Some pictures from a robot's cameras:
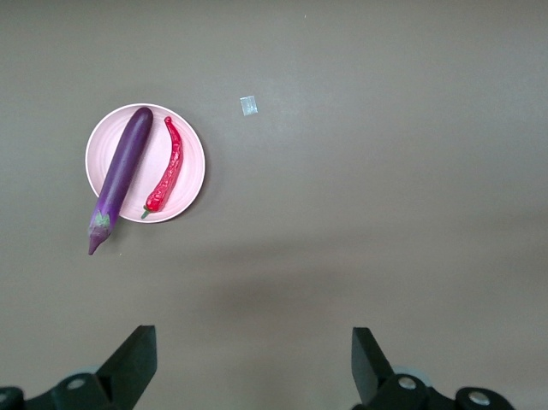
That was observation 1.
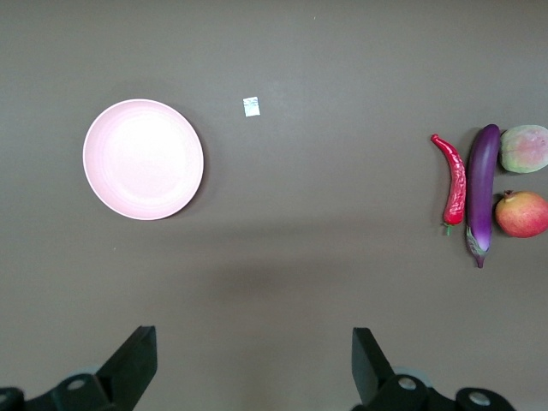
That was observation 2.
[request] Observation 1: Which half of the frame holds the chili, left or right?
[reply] Left.
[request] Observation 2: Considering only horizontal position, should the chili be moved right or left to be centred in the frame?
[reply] Left.
